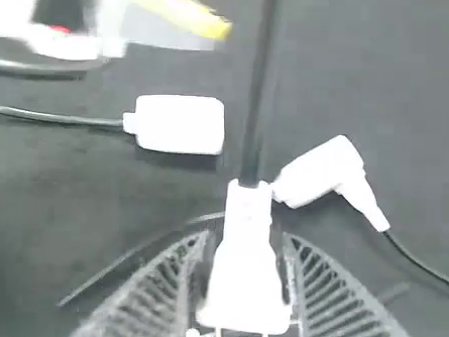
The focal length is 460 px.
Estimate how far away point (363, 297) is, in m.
0.099
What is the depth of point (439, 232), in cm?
29.3
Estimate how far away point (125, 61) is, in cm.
29.7
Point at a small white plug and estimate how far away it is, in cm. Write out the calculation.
Position in the image: (183, 124)
Edge pixels: (123, 121), (222, 126)
Size in the image = √((222 − 123)² + (126 − 121)²) = 99 px
Physical size ≈ 5.9 cm
Distance = focal length × physical size ÷ size in the image = 460 × 5.9 ÷ 99 = 27.4 cm
